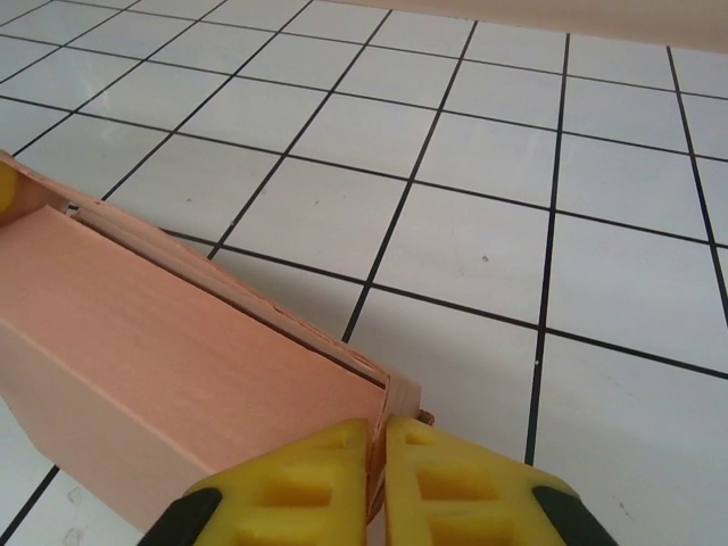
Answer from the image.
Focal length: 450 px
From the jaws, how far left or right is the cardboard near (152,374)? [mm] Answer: left by 56 mm
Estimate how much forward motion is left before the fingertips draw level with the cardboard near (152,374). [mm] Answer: 23 mm
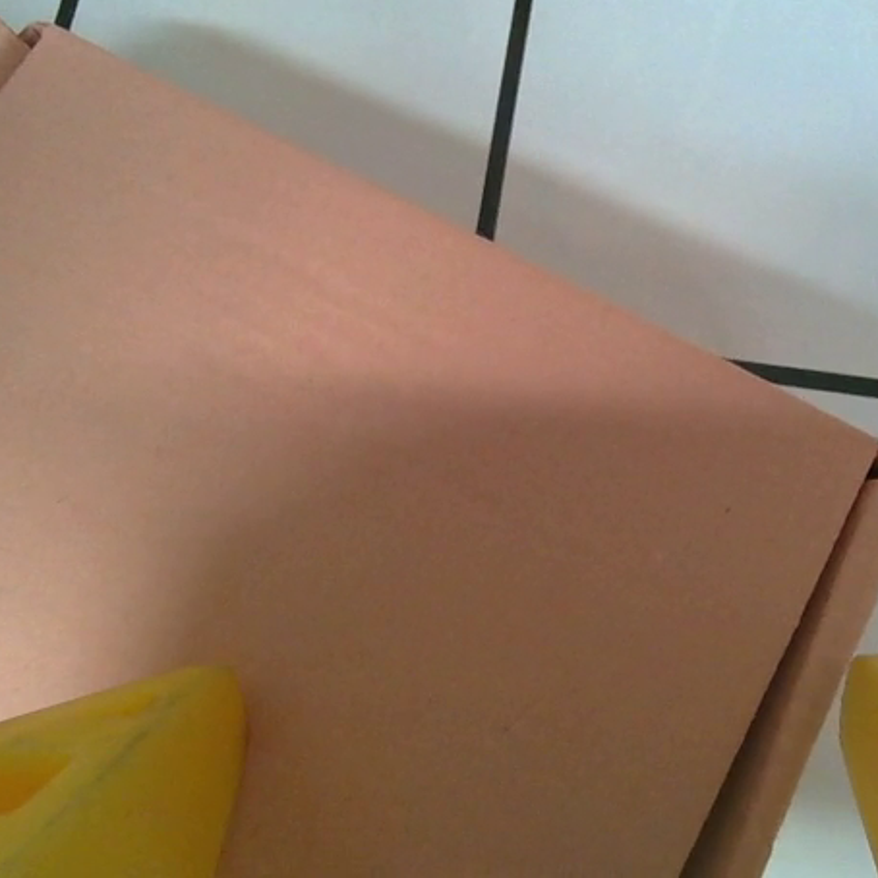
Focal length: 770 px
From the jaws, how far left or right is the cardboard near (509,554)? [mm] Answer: left by 4 mm
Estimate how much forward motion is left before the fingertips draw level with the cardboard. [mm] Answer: 13 mm
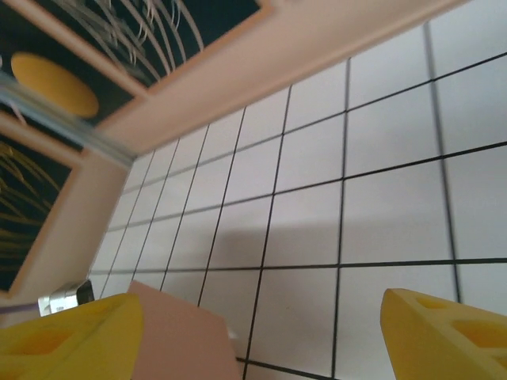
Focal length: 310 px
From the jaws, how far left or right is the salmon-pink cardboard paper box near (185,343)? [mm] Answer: left by 59 mm
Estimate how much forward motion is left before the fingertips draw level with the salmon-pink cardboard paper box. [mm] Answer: 110 mm
